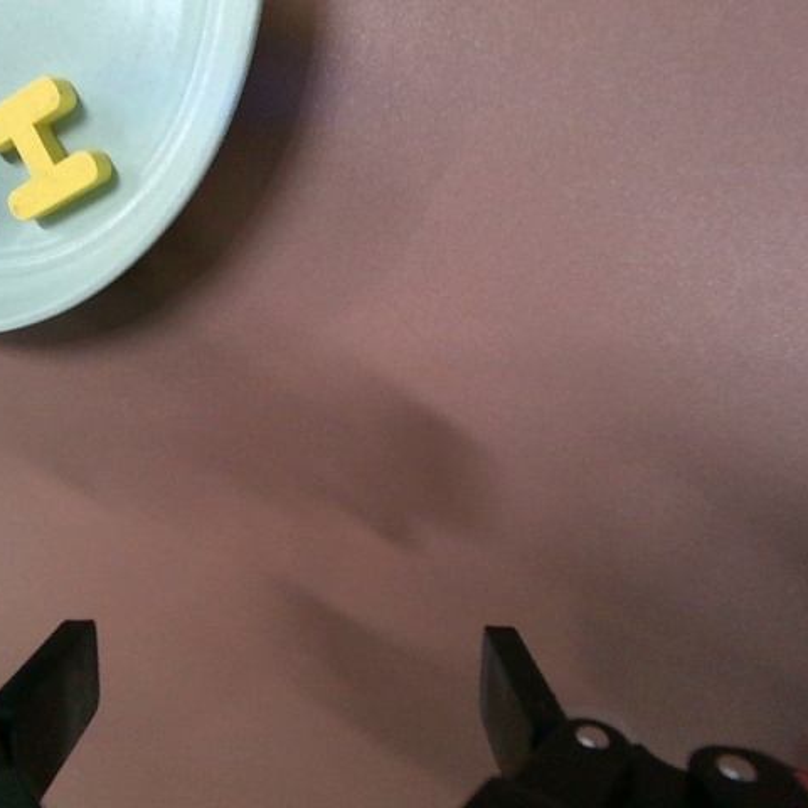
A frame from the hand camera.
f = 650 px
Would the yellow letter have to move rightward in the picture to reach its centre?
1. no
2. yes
2
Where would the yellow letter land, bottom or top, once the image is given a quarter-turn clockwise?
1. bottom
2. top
2
